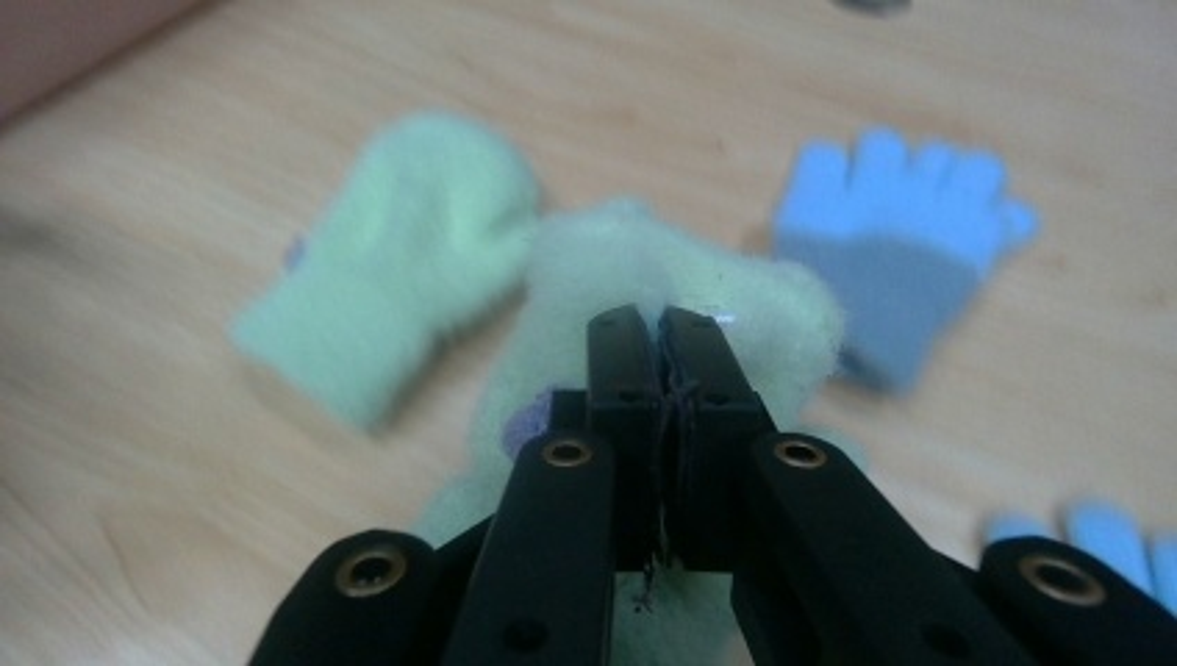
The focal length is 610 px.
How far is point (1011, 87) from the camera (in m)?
0.284
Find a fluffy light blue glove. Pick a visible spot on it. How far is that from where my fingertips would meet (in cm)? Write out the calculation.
Where the fingertips would meet: at (635, 367), depth ~ 11.2 cm
Fluffy light blue glove: at (900, 220), depth ~ 21.7 cm
Forward = object depth - fingertip depth = 21.7 - 11.2 = 10.5 cm
Right of the fingertips ~ 10.4 cm
Down from the fingertips ~ -4.7 cm
Total distance = sqrt(forward**2 + right**2 + down**2) = sqrt(10.5**2 + 10.4**2 + (-4.7)**2) = 15.5 cm
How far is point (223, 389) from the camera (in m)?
0.184
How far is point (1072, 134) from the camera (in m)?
0.266
